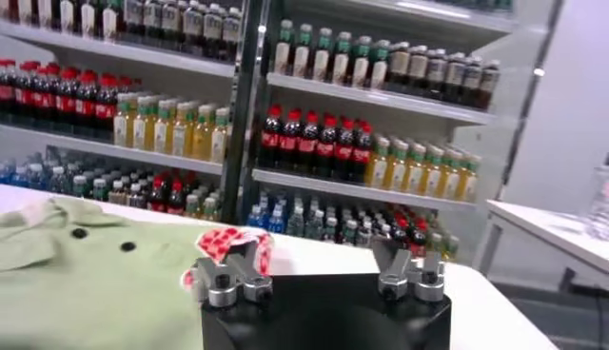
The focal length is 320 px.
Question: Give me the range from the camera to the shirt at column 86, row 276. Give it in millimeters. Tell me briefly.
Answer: Depth: 287 mm.

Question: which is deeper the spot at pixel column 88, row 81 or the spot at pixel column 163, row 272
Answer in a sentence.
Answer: It's the spot at pixel column 88, row 81.

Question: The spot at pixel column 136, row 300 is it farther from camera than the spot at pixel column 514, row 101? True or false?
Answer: False.

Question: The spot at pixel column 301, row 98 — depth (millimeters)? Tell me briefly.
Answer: 1460 mm, roughly.

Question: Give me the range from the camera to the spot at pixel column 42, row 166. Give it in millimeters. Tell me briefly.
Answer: Roughly 1199 mm.

